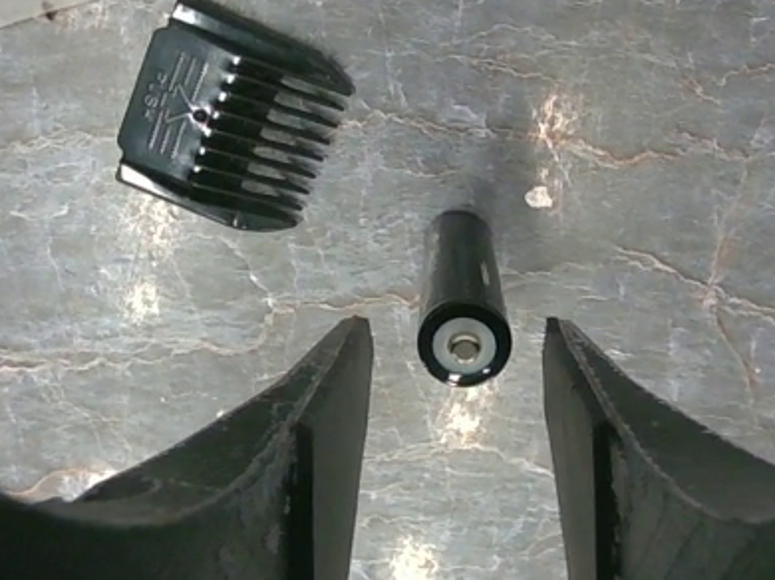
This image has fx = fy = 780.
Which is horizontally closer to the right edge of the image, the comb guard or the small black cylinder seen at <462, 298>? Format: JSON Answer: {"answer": "the small black cylinder"}
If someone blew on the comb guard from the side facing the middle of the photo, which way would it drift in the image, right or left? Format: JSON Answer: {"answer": "left"}
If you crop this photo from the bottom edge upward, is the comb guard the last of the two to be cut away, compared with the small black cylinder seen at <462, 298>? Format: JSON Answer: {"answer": "yes"}
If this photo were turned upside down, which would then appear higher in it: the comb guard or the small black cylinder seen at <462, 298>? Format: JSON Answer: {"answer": "the small black cylinder"}
